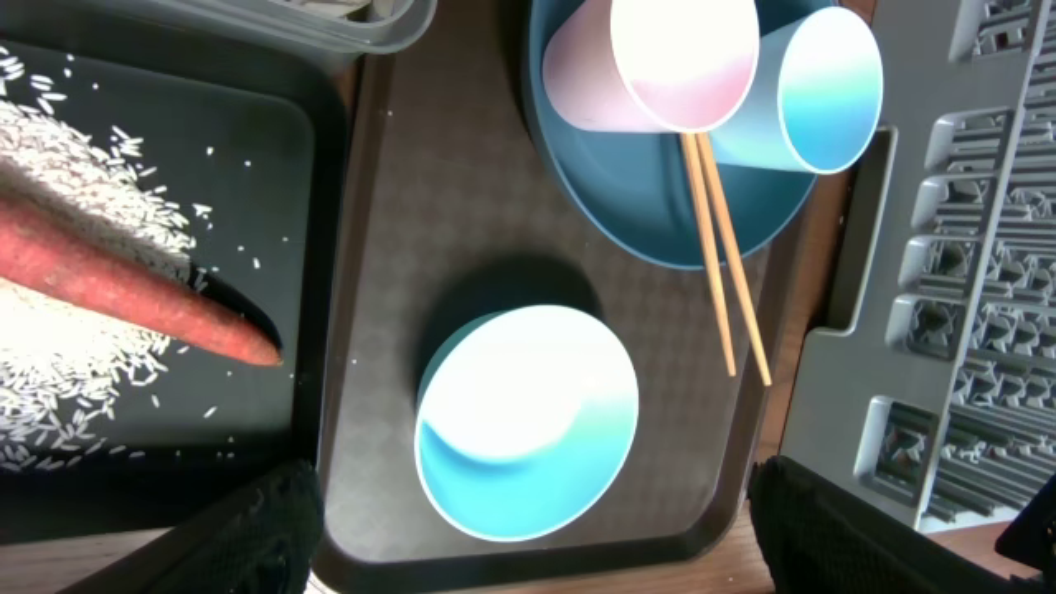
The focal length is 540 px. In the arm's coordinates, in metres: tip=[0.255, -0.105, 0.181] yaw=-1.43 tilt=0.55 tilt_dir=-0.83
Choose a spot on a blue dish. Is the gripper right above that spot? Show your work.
Blue dish: pixel (617, 172)
Spot straight below the gripper: (356, 312)
Gap right in the picture ≈ 0.147 m
Gap up in the picture ≈ 0.072 m
Picture right, in the arm's axes = (cos(yaw), sin(yaw)) = (cos(-1.43), sin(-1.43)) = (0.140, -0.990)
Picture up, in the arm's axes = (-sin(yaw), cos(yaw)) = (0.990, 0.140)
Move = gap right × picture right + gap up × picture up = 0.147 × (0.140, -0.990) + 0.072 × (0.990, 0.140) = (0.092, -0.135) m
New position = tip + move = (0.255, -0.105) + (0.092, -0.135) = (0.347, -0.240) m
Distance to move = √(0.092² + (-0.135)²) = 0.163 m
Lined up (within 0.02 m)? 0.163 ≥ 0.02, so no
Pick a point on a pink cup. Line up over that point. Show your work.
Pink cup: pixel (650, 60)
Spot straight below the gripper: (356, 312)
Gap right in the picture ≈ 0.135 m
Gap up in the picture ≈ 0.122 m
Picture right, in the arm's axes = (cos(yaw), sin(yaw)) = (cos(-1.43), sin(-1.43)) = (0.140, -0.990)
Picture up, in the arm's axes = (-sin(yaw), cos(yaw)) = (0.990, 0.140)
Move = gap right × picture right + gap up × picture up = 0.135 × (0.140, -0.990) + 0.122 × (0.990, 0.140) = (0.140, -0.117) m
New position = tip + move = (0.255, -0.105) + (0.140, -0.117) = (0.395, -0.222) m
Distance to move = √(0.140² + (-0.117)²) = 0.182 m
Lined up to begin with (within 0.02 m)? 0.182 ≥ 0.02, so no
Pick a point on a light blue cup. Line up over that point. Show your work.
Light blue cup: pixel (530, 385)
Spot straight below the gripper: (356, 312)
Gap right in the picture ≈ 0.092 m
Gap up in the picture ≈ -0.048 m
Picture right, in the arm's axes = (cos(yaw), sin(yaw)) = (cos(-1.43), sin(-1.43)) = (0.140, -0.990)
Picture up, in the arm's axes = (-sin(yaw), cos(yaw)) = (0.990, 0.140)
Move = gap right × picture right + gap up × picture up = 0.092 × (0.140, -0.990) + (-0.048) × (0.990, 0.140) = (-0.035, -0.098) m
New position = tip + move = (0.255, -0.105) + (-0.035, -0.098) = (0.220, -0.203) m
Distance to move = √((-0.035)² + (-0.098)²) = 0.104 m
Lined up to begin with (within 0.02 m)? 0.104 ≥ 0.02, so no
